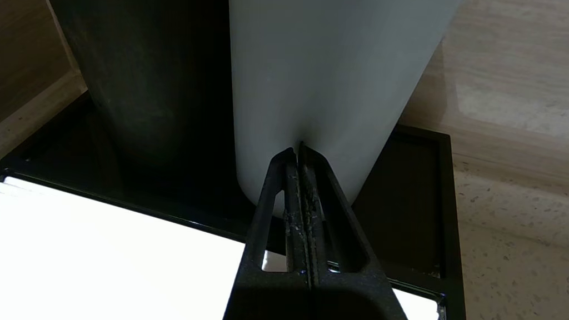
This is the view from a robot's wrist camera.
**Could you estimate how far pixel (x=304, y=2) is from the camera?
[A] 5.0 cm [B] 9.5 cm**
[B]

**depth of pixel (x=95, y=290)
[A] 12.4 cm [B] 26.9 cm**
[A]

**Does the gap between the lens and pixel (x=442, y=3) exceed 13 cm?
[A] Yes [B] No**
[B]

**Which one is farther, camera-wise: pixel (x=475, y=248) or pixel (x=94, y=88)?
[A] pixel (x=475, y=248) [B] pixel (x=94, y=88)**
[A]

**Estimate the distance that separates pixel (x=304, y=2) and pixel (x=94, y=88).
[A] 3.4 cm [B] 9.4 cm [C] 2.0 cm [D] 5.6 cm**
[B]

